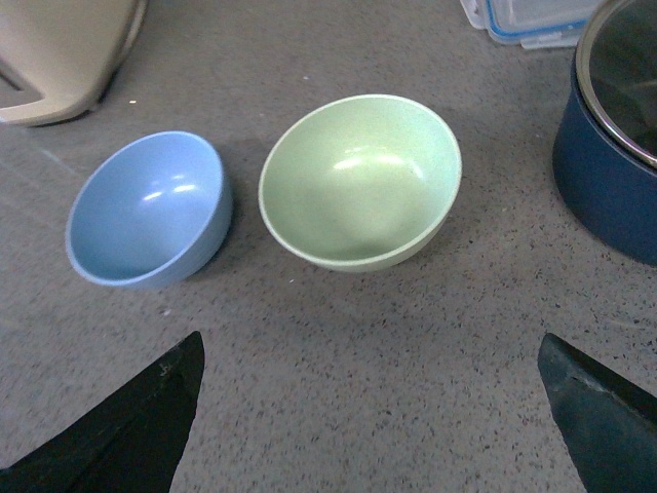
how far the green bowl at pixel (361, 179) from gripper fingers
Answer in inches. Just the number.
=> 9.2
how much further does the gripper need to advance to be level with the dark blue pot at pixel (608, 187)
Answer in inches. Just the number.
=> 5.2
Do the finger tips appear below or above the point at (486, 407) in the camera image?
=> Above
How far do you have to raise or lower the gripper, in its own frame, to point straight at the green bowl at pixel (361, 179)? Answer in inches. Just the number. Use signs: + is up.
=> -1.6
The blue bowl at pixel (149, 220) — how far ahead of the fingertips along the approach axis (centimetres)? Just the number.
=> 24.1
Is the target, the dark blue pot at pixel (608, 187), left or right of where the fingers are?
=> right
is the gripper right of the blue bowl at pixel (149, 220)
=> Yes
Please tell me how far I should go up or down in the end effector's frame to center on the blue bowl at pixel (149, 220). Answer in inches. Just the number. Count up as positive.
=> -3.3
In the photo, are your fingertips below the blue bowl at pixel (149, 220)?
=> Yes
